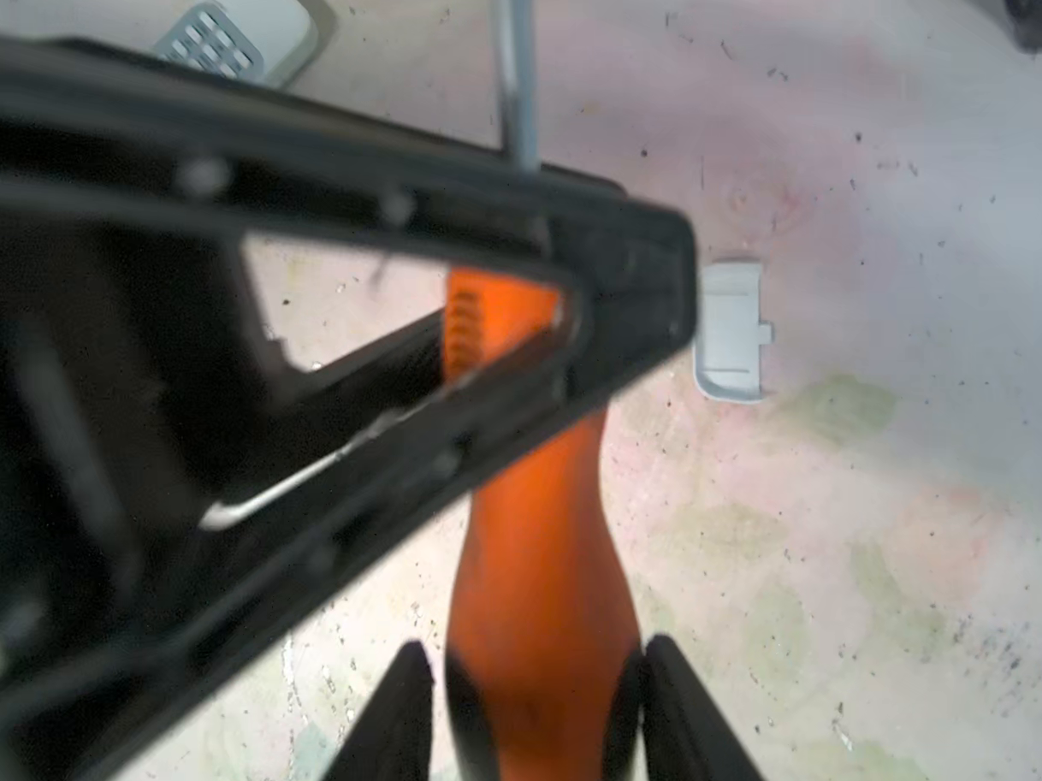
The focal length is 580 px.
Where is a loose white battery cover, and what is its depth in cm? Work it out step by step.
Location: (729, 334)
Endpoints: (727, 401), (739, 258)
Size in the image = √((739 - 727)² + (401 - 258)²) = 144 px
Physical size ≈ 5.9 cm
Distance = focal length × physical size / size in the image = 580 × 5.9 / 144 = 23.8 cm
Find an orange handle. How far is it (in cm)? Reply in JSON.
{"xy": [535, 582], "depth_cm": 7.8}
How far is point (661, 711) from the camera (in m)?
0.078
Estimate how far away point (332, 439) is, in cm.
9.5
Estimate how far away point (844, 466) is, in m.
0.247
